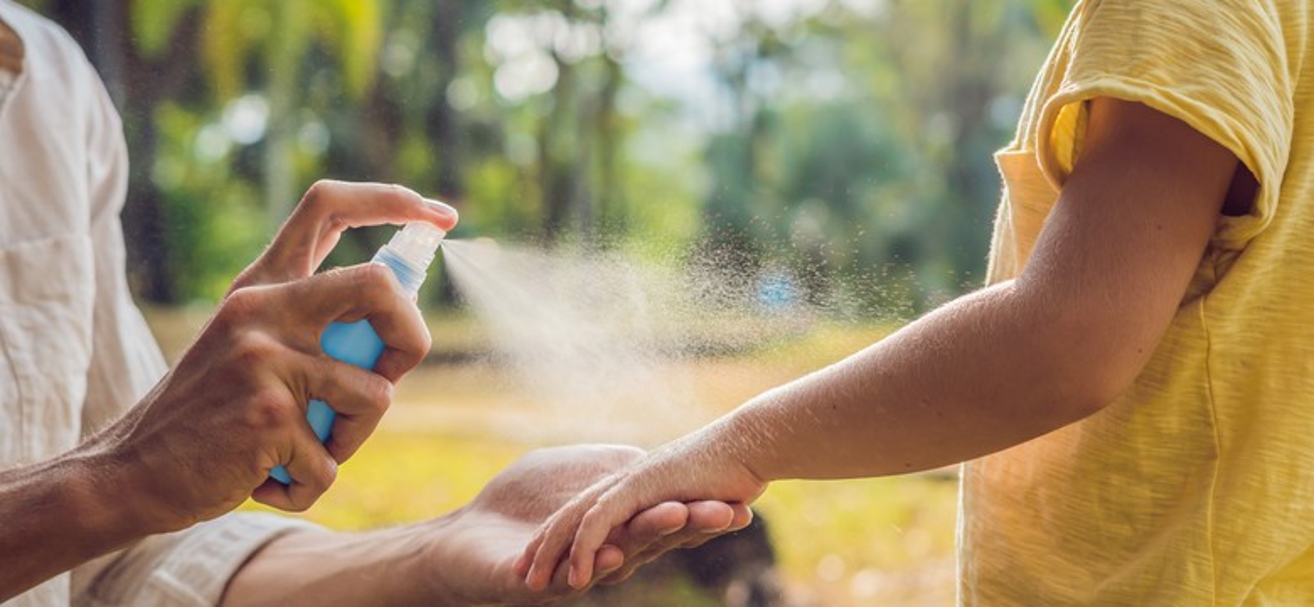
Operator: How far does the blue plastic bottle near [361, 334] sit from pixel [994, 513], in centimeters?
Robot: 30.5 cm.
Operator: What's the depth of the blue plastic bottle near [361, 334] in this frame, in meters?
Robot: 0.851 m.
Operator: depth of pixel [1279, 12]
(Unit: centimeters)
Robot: 82.1 cm.
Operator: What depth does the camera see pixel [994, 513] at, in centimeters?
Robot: 92.5 cm.
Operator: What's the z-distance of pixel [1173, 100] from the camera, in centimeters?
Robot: 76.9 cm.
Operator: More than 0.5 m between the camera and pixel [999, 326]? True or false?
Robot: True.
